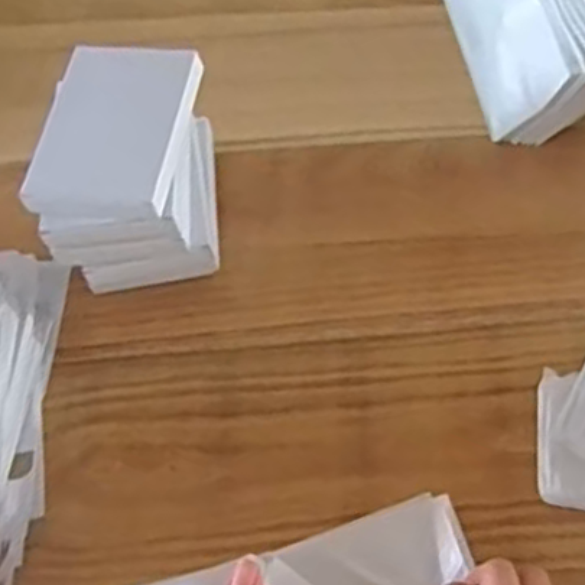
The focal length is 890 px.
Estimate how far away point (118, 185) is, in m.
0.562
